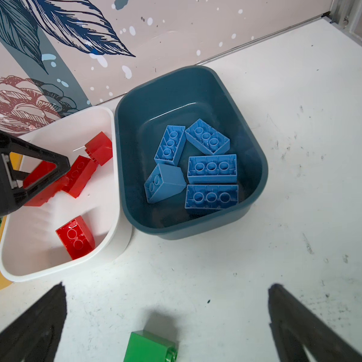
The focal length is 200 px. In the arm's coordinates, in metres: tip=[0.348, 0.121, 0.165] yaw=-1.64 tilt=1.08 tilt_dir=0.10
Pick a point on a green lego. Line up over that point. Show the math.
Green lego: at (149, 346)
Spot straight below the gripper: (209, 310)
Offset right in the picture ≈ -0.054 m
Offset up in the picture ≈ -0.027 m
Picture right, in the arm's axes = (cos(yaw), sin(yaw)) = (cos(-1.64), sin(-1.64)) = (-0.069, -0.998)
Picture up, in the arm's axes = (-sin(yaw), cos(yaw)) = (0.998, -0.069)
Move = offset right · picture right + offset up · picture up = -0.054 · (-0.069, -0.998) + (-0.027) · (0.998, -0.069) = (-0.023, 0.056) m
New position = tip + move = (0.348, 0.121) + (-0.023, 0.056) = (0.325, 0.177) m
Distance to move = √((-0.023)² + 0.056²) = 0.061 m
Lined up already (within 0.02 m)? 0.061 ≥ 0.02, so no
